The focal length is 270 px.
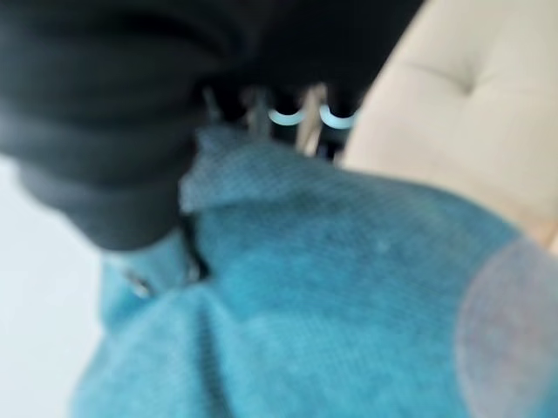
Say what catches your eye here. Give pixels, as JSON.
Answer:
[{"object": "teal fabric", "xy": [349, 295]}]

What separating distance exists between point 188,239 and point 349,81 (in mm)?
66

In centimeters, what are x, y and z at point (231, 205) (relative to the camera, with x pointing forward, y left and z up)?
(8.7, 1.1, 0.5)

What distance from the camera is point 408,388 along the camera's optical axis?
8.4cm

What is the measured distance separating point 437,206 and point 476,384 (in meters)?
0.059

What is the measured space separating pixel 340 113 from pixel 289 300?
0.261 feet

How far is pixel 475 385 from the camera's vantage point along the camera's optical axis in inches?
3.45

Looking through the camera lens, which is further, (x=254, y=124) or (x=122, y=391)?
(x=254, y=124)

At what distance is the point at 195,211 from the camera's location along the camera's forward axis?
8.9 centimetres

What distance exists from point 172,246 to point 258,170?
34mm

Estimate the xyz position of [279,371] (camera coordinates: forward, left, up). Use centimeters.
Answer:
(8.5, -0.4, -4.6)

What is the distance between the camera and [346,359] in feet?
0.279

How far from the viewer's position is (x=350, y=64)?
2.88 inches

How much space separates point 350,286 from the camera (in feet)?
0.271

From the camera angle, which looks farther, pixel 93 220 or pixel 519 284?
pixel 519 284

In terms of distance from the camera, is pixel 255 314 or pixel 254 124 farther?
pixel 254 124

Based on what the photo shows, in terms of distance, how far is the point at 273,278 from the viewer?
8.4 centimetres

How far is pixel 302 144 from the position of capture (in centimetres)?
14.6
